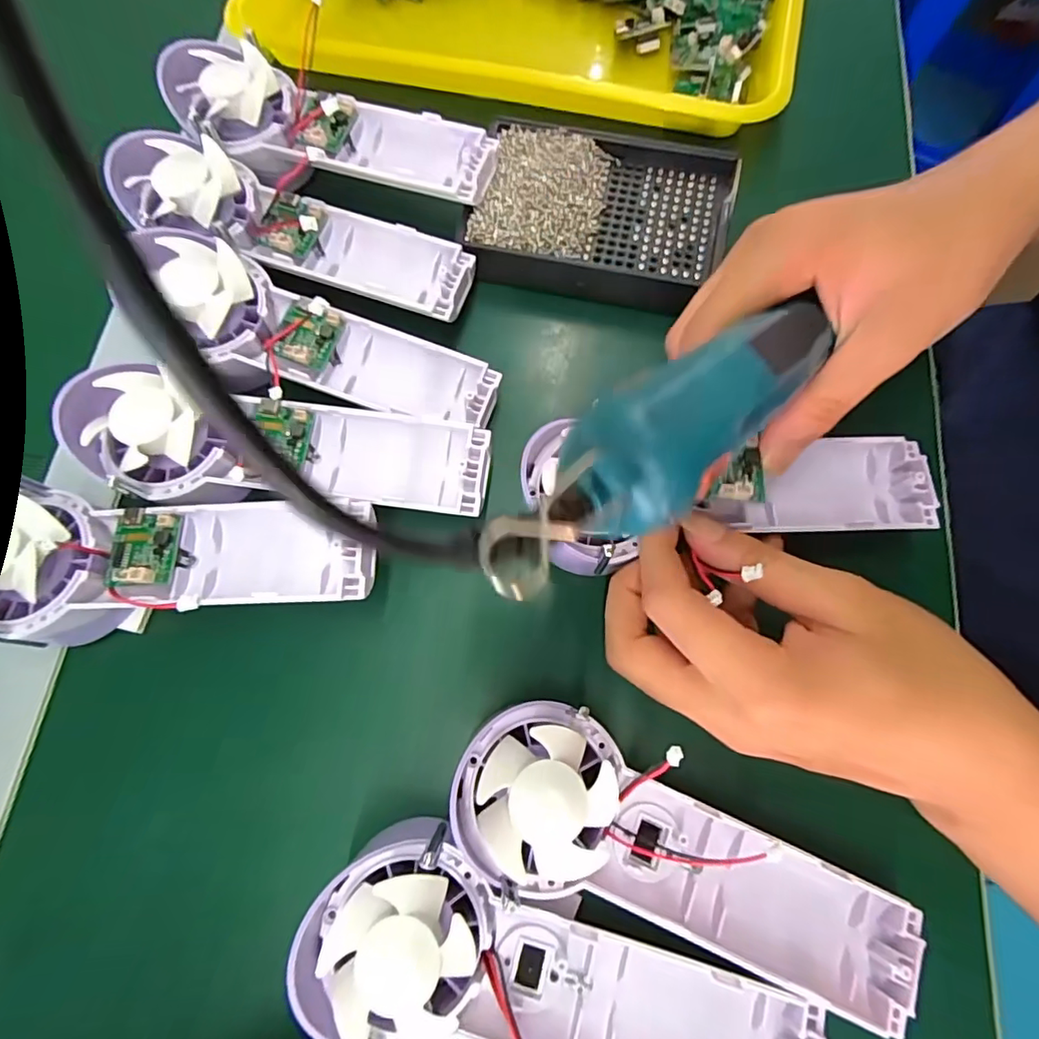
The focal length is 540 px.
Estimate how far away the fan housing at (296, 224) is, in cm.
26.1
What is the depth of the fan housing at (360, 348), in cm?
25.7
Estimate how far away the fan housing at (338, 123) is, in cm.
27.8
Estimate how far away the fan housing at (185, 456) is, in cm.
23.8
